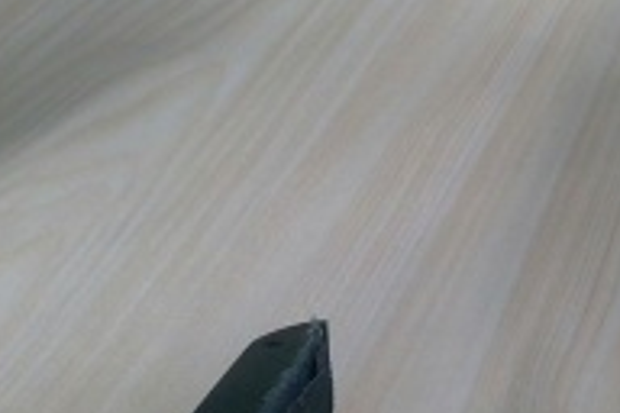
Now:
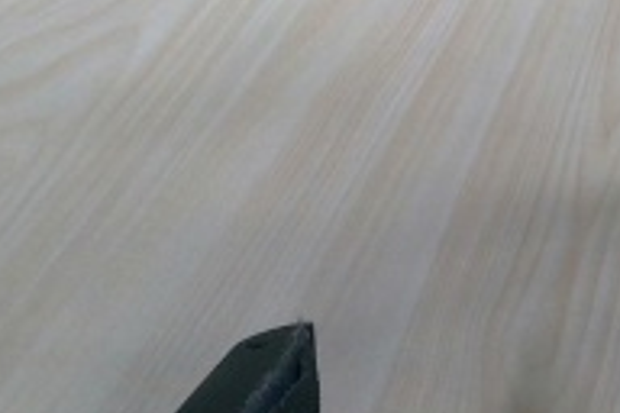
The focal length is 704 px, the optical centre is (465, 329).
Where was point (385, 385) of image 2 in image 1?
out of view
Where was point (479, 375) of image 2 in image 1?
out of view
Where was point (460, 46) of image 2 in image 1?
[533, 90]
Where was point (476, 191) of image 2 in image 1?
[547, 240]
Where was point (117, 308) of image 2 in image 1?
[201, 344]
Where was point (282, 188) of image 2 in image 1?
[359, 230]
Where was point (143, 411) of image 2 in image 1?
out of view
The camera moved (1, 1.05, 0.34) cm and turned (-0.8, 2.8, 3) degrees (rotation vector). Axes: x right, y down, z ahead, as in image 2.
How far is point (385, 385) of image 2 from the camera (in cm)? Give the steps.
Same point in image 1: out of view, so can't triangulate
Depth by eye ~ 17.3 cm
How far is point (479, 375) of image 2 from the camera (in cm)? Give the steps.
Same point in image 1: out of view, so can't triangulate
Depth by eye ~ 17.8 cm
